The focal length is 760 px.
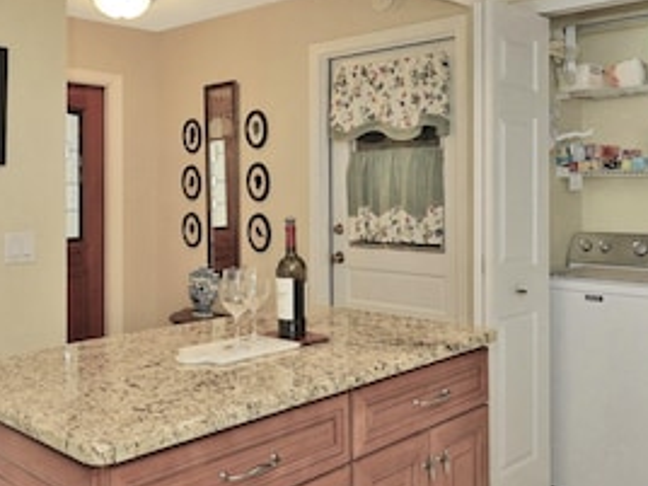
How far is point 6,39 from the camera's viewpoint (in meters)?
2.85

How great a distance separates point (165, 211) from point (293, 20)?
5.63ft

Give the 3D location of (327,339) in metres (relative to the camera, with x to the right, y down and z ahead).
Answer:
(0.01, 0.26, 2.17)

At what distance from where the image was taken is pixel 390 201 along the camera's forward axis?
4078 mm

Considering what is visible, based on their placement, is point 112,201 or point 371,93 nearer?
point 371,93

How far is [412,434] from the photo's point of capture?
6.88 feet

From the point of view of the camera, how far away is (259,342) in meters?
2.11

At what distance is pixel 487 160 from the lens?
3.05 meters

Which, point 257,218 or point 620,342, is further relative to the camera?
point 257,218

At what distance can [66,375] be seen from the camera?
179 cm

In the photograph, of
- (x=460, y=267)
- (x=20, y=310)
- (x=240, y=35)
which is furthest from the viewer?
(x=240, y=35)

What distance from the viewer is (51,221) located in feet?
10.1

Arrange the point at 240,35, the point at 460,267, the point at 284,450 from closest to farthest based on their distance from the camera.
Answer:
1. the point at 284,450
2. the point at 460,267
3. the point at 240,35

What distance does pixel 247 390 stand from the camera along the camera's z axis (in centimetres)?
169

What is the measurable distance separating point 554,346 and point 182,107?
113 inches

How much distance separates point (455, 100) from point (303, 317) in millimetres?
1923

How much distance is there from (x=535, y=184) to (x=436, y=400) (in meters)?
1.48

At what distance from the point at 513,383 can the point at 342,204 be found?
1.49m

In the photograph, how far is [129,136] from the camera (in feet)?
16.8

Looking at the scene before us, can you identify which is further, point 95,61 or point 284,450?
point 95,61

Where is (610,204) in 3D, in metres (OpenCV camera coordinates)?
(1.40, -0.20, 3.79)

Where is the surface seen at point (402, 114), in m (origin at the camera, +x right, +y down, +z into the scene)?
(0.40, -0.67, 3.90)

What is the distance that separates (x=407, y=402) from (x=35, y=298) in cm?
171
